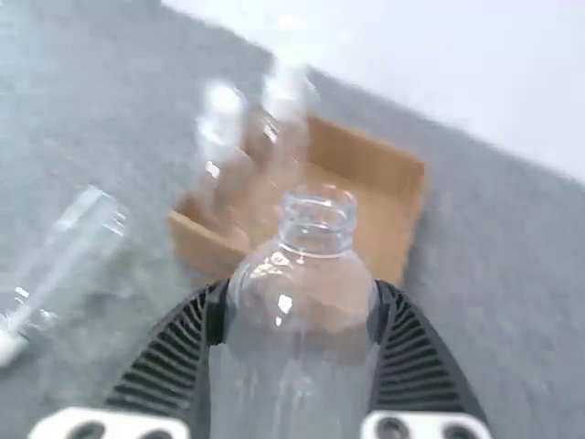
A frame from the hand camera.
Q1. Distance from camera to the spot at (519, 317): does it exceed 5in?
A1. Yes.

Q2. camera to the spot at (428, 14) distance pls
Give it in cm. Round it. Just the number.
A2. 40

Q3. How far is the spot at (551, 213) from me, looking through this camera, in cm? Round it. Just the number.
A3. 38

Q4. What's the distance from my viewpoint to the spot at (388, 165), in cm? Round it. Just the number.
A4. 37

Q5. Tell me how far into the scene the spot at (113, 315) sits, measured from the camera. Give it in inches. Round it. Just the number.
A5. 11

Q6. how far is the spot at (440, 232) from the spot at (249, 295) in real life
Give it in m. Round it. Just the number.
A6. 0.27

